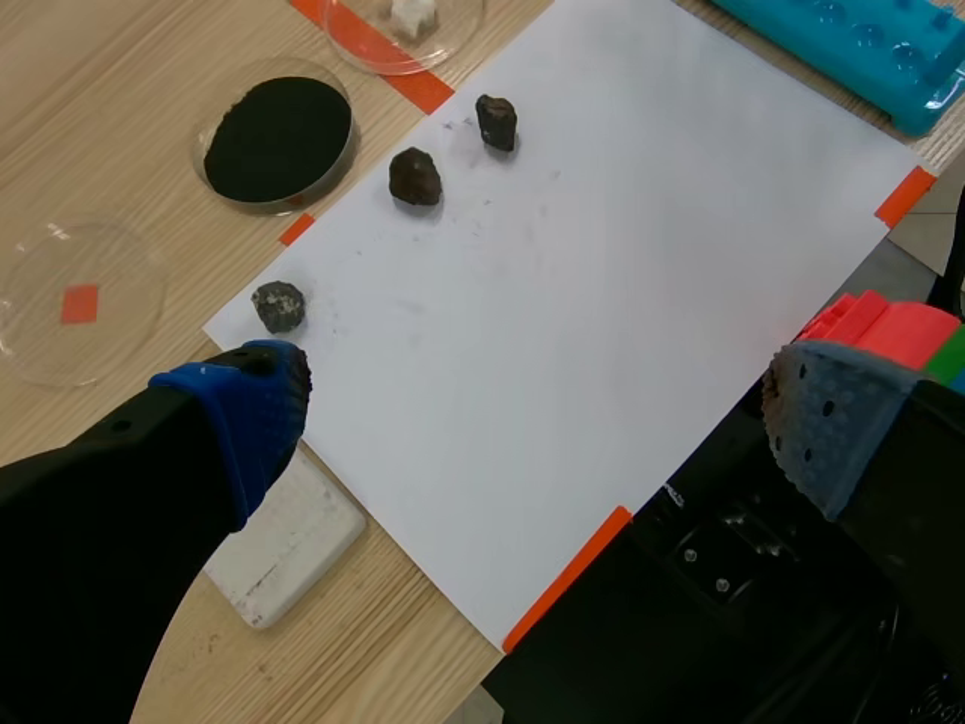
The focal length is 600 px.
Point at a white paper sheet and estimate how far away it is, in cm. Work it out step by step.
Pixel: (528, 346)
Edge pixels: (349, 488), (775, 71)
Span in the image = √((775 - 349)² + (488 - 71)²) = 596 px
True span ≈ 29.3 cm
Depth = focal length × true span / span in the image = 600 × 29.3 / 596 = 29.5 cm
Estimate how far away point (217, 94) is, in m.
0.327
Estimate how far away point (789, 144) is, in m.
0.287
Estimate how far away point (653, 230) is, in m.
0.282
